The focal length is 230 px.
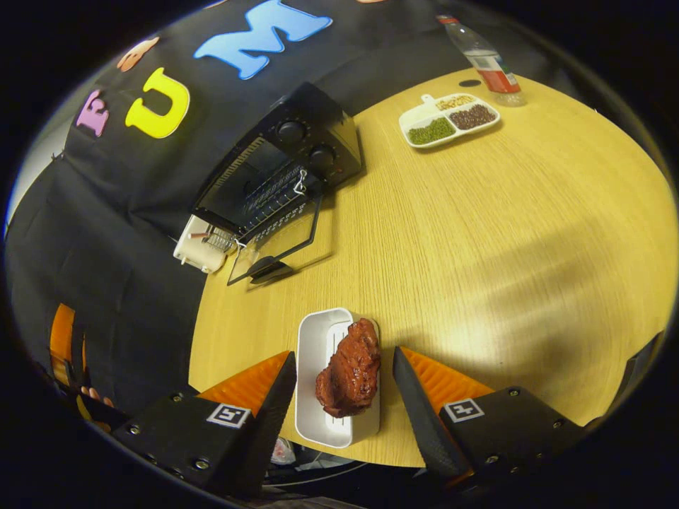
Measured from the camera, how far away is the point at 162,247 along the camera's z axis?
3.314 feet

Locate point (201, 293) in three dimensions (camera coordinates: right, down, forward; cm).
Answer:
(-79.4, 24.7, 112.2)

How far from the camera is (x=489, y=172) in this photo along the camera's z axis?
0.19m

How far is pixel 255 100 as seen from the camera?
477 millimetres

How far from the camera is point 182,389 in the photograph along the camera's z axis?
26.48 inches

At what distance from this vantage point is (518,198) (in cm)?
15.8

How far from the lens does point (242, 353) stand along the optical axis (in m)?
0.36

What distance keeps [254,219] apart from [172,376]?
3.222 feet

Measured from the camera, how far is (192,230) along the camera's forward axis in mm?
585

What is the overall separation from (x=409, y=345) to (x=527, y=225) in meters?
0.16

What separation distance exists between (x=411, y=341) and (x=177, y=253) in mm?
704

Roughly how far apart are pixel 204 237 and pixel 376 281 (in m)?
0.56

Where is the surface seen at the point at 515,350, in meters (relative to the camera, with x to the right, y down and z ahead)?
(0.125, 0.077, 0.111)

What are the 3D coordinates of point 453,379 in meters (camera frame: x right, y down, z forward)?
(0.058, 0.072, 0.089)

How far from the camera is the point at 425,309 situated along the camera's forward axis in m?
0.18

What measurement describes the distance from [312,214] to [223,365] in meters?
0.40

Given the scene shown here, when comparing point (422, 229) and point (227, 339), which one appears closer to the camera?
point (422, 229)

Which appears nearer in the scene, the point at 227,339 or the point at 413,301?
the point at 413,301

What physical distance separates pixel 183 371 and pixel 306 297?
100.0 centimetres

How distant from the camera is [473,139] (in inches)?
8.74

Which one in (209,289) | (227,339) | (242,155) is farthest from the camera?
(209,289)

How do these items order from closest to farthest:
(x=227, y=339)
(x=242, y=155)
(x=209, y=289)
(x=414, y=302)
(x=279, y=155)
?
(x=414, y=302) → (x=242, y=155) → (x=227, y=339) → (x=279, y=155) → (x=209, y=289)

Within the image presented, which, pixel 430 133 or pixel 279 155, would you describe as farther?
pixel 279 155
